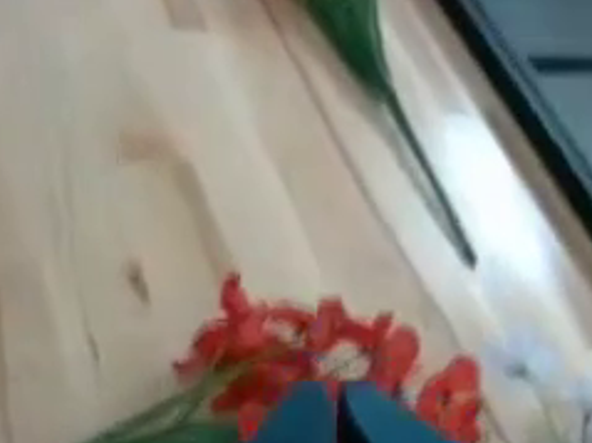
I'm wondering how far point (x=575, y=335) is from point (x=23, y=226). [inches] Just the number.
11.3
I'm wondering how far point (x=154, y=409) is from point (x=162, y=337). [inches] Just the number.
2.0
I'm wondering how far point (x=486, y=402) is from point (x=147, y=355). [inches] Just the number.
6.5
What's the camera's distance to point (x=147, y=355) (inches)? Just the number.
13.3
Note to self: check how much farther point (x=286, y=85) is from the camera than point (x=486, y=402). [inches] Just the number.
3.5
